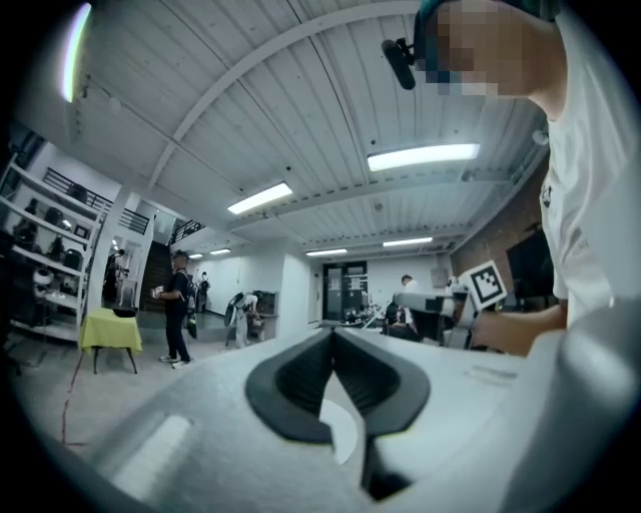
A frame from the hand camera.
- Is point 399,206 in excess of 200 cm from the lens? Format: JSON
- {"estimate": true}
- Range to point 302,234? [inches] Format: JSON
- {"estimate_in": 167.0}
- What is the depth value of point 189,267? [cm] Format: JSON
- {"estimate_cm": 470.0}
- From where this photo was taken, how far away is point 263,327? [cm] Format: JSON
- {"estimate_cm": 321.6}
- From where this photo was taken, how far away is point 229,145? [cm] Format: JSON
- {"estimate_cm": 150.9}
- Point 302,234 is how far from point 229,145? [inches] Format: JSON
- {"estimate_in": 115.1}
